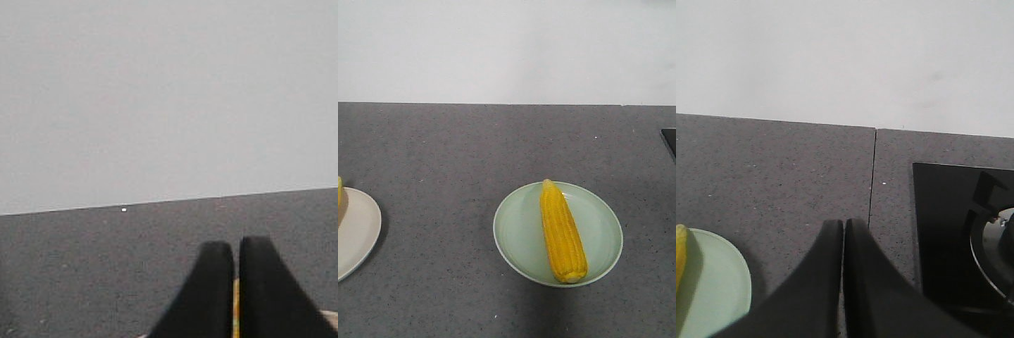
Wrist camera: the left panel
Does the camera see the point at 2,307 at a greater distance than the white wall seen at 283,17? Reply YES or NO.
NO

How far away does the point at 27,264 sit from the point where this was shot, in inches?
22.6 in

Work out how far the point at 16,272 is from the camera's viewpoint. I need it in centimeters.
56.2 cm

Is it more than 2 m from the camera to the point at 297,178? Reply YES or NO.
NO

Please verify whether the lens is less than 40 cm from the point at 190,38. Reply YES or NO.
NO

